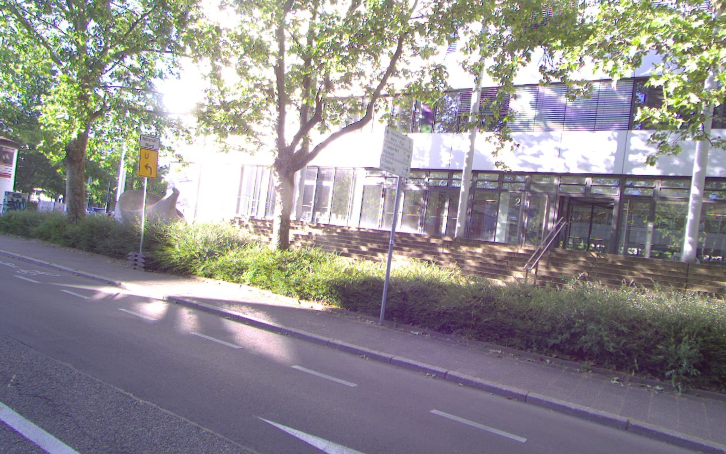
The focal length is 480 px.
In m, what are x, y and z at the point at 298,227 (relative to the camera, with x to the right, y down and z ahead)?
(-2.86, 0.06, 21.70)

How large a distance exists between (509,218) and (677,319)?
16.0m

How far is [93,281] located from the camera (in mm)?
11371

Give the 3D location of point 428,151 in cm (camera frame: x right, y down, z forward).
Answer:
(323, -352, 2369)

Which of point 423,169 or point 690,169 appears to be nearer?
point 690,169

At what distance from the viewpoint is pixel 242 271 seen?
11.8 metres

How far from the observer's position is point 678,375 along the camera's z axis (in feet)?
21.7

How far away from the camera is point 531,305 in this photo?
832 centimetres

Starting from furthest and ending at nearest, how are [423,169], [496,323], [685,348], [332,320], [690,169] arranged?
[423,169] → [690,169] → [332,320] → [496,323] → [685,348]

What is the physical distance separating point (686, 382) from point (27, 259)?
15282 mm

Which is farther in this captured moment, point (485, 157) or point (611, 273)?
point (485, 157)

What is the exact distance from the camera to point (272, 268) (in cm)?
1122

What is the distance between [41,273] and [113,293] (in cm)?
289

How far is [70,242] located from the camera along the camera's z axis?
53.9 ft

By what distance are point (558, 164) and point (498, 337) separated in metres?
14.1

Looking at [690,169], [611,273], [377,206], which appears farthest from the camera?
[377,206]

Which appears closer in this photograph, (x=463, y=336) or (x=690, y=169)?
(x=463, y=336)

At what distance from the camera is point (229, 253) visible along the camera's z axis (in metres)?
13.0

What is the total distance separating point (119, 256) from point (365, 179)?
13.8 metres

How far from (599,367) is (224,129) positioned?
392 inches

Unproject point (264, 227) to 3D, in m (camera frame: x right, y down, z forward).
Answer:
(-4.57, 0.01, 22.74)

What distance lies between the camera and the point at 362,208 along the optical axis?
2602 centimetres

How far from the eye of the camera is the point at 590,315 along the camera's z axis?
717cm
